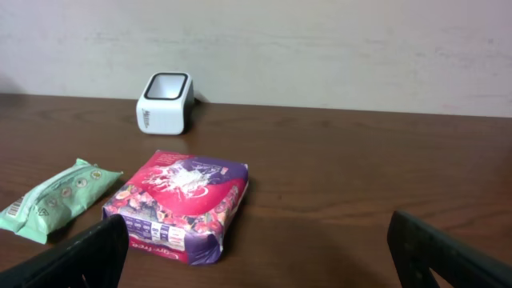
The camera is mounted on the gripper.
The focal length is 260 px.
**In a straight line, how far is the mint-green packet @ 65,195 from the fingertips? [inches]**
12.2

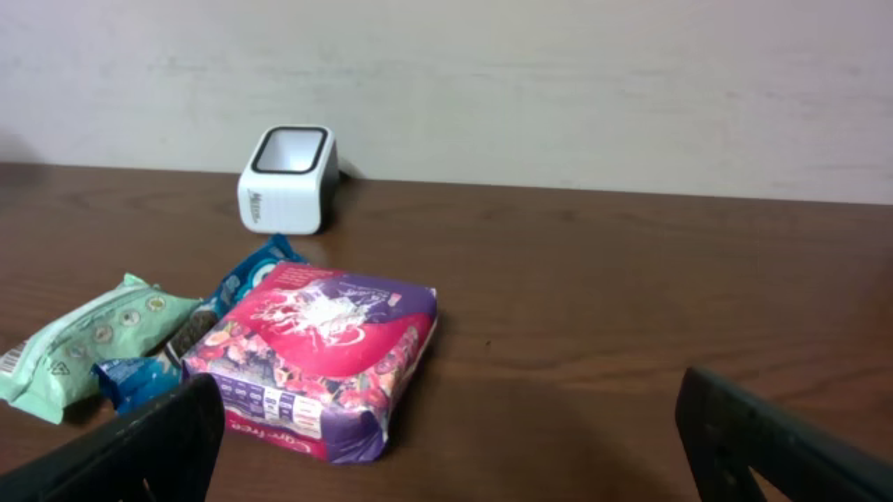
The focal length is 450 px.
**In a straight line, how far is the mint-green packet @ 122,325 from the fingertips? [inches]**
12.3

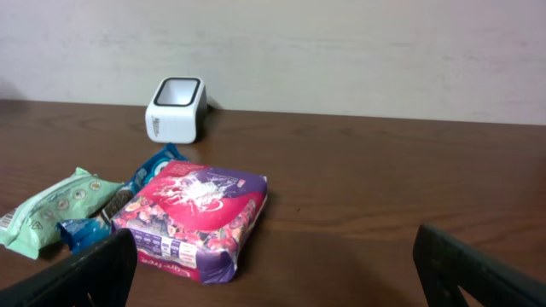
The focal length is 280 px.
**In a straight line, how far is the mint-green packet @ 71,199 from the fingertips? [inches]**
12.3

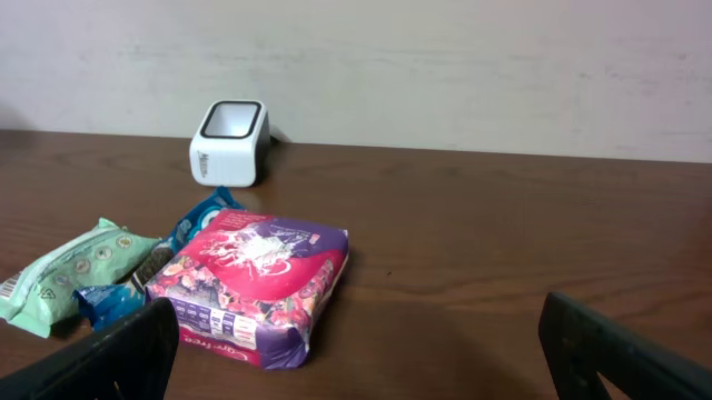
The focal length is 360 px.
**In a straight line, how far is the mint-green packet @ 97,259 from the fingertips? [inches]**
12.3

